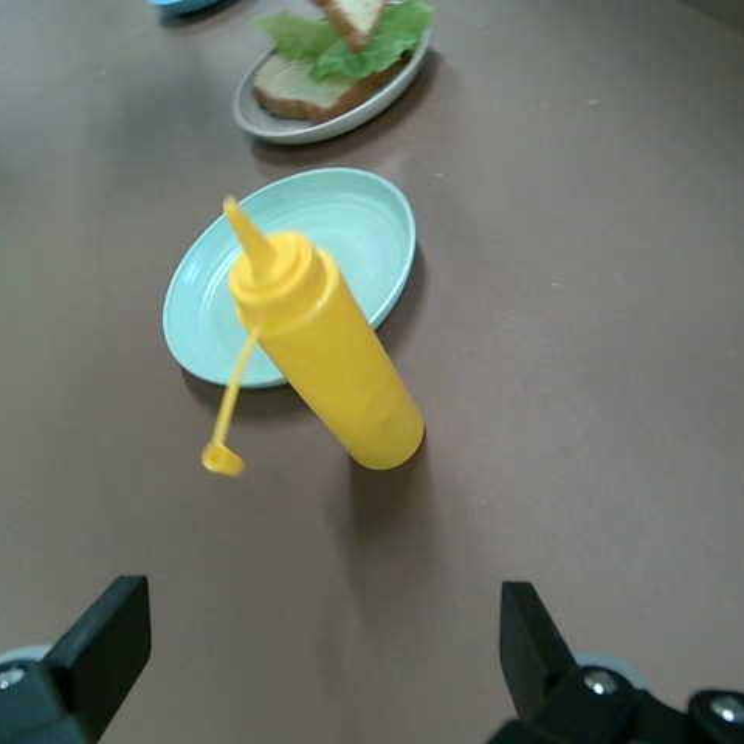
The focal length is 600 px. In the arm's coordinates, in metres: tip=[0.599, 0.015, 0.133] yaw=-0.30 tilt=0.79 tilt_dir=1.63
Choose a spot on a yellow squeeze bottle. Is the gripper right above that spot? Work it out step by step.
Yellow squeeze bottle: at (298, 309)
Going straight down, the gripper lands at: (448, 668)
Gap right in the picture ≈ -0.016 m
Gap up in the picture ≈ 0.108 m
Picture right, in the arm's axes = (cos(yaw), sin(yaw)) = (cos(-0.30), sin(-0.30)) = (0.955, -0.296)
Picture up, in the arm's axes = (-sin(yaw), cos(yaw)) = (0.296, 0.955)
Move = gap right × picture right + gap up × picture up = -0.016 × (0.955, -0.296) + 0.108 × (0.296, 0.955) = (0.017, 0.108) m
Goal = tip + move = (0.599, 0.015) + (0.017, 0.108) = (0.616, 0.123) m
Length of the move = √(0.017² + 0.108²) = 0.109 m
Lined up (within 0.02 m)? 0.109 ≥ 0.02, so no
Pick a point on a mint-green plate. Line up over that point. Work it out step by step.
Mint-green plate: at (354, 213)
Going straight down, the gripper lands at: (448, 668)
Gap right in the picture ≈ -0.040 m
Gap up in the picture ≈ 0.316 m
Picture right, in the arm's axes = (cos(yaw), sin(yaw)) = (cos(-0.30), sin(-0.30)) = (0.955, -0.296)
Picture up, in the arm's axes = (-sin(yaw), cos(yaw)) = (0.296, 0.955)
Move = gap right × picture right + gap up × picture up = -0.040 × (0.955, -0.296) + 0.316 × (0.296, 0.955) = (0.055, 0.314) m
Goal = tip + move = (0.599, 0.015) + (0.055, 0.314) = (0.654, 0.329) m
Length of the move = √(0.055² + 0.314²) = 0.319 m
Lined up to begin with (within 0.02 m)? 0.319 ≥ 0.02, so no
